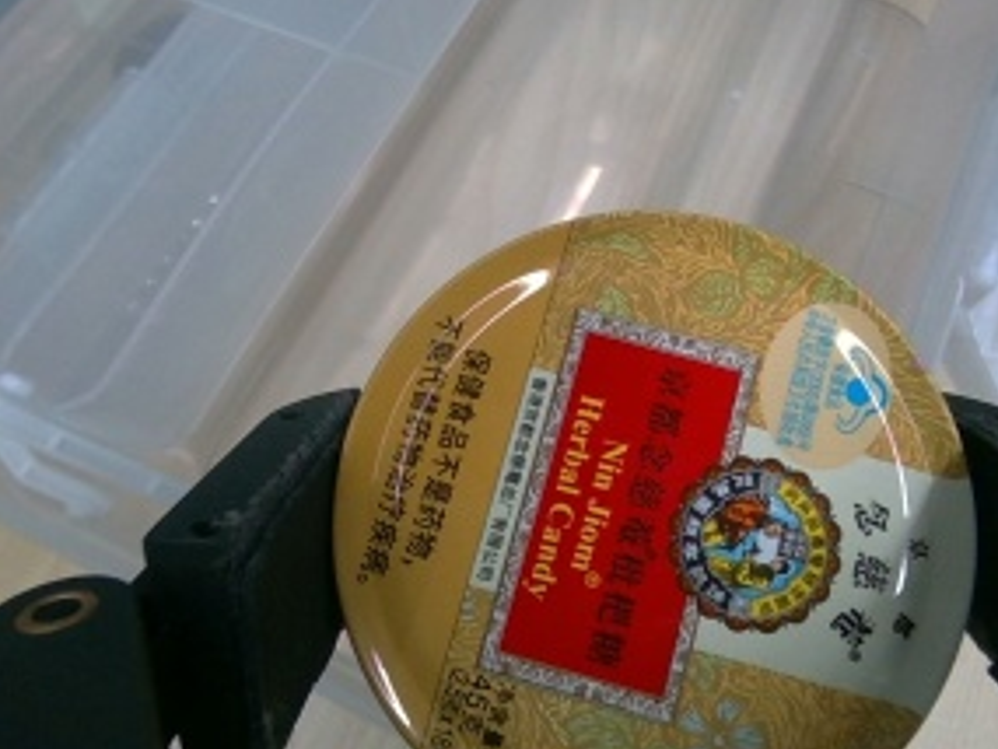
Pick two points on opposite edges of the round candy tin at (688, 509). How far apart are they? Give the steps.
Physical span ≈ 6.6 cm
Opposite edges: (337, 509), (971, 509)
Span in pixels = 971 - 337 = 634 px
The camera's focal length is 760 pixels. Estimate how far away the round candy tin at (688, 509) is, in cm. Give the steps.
Distance = focal length × physical span / span in pixels = 760 × 6.6 / 634 = 7.9 cm
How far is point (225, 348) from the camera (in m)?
0.268
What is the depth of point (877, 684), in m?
0.075
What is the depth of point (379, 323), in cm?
27.0
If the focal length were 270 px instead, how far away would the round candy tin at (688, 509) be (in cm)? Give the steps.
Distance = focal length × physical span / span in pixels = 270 × 6.6 / 634 = 2.8 cm
